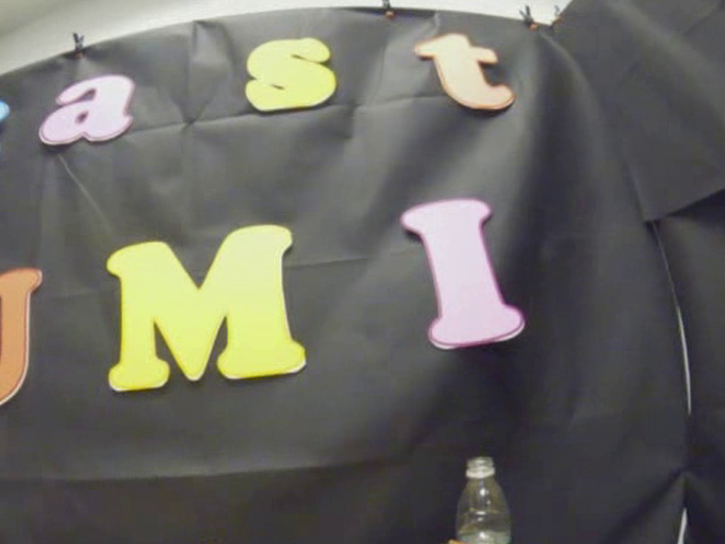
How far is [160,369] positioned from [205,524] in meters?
0.316

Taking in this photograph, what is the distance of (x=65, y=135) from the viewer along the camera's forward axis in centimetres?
86.6

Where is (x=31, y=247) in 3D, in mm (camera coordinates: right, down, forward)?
(-652, -97, 759)

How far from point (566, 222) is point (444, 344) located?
37.8cm

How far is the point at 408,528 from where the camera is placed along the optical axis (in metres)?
0.656

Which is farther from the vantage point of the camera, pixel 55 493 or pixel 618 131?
pixel 618 131

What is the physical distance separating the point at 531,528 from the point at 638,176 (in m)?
0.818

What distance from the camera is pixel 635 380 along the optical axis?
735 millimetres

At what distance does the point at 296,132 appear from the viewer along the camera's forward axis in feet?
2.938

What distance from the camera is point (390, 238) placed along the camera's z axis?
82.6 centimetres

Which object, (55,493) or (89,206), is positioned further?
(89,206)

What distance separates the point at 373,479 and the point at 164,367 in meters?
0.416

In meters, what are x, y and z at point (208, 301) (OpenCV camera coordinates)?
(-0.267, 0.051, 0.776)

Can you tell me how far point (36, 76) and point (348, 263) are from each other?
1038 mm

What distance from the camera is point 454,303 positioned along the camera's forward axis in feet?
2.551

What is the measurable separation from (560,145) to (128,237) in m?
0.892

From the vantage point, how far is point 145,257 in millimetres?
794

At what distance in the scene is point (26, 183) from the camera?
2.637 ft

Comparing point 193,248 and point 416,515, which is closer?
point 416,515

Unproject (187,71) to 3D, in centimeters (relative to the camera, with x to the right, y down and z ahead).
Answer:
(-38.2, -55.9, 94.1)

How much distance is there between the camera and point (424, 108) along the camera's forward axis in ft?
3.034
